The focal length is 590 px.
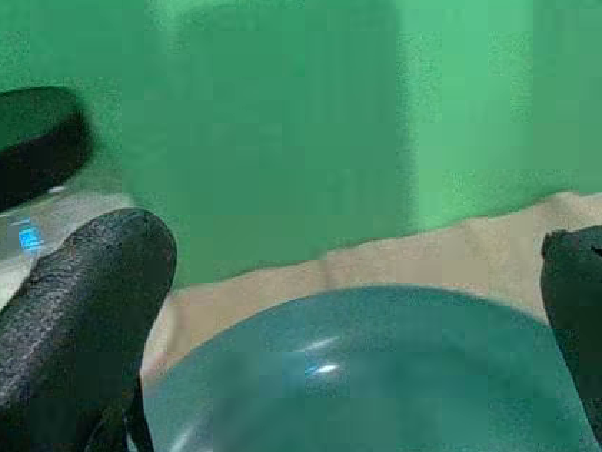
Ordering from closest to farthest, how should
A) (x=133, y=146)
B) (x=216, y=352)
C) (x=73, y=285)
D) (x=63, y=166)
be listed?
(x=73, y=285) → (x=63, y=166) → (x=216, y=352) → (x=133, y=146)

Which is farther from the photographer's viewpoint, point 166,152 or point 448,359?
point 166,152

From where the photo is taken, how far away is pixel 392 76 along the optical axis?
1.140 feet

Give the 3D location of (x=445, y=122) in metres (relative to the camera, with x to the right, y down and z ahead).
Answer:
(0.092, -0.066, 0.369)

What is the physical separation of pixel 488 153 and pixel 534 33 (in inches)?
3.19

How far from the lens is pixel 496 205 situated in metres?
0.409

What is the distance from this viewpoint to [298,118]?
352mm

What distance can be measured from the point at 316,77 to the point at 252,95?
0.129 ft

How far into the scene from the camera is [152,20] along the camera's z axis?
1.017 ft

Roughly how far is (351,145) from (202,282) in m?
0.137

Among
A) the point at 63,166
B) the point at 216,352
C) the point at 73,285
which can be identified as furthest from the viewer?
the point at 216,352

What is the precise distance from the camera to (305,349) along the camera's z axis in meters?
0.306

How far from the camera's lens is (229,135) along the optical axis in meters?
0.350

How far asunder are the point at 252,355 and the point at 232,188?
0.369ft

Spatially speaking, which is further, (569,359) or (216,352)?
(216,352)

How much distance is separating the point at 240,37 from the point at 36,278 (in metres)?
0.271

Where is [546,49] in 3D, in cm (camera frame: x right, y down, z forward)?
(15.2, -10.9, 35.3)

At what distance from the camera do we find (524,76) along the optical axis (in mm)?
360

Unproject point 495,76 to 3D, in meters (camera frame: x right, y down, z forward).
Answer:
(0.121, -0.093, 0.357)

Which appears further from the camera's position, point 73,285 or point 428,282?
point 428,282

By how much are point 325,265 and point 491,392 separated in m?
0.156

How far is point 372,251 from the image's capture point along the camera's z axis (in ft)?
1.318

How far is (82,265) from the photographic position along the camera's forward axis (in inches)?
3.04
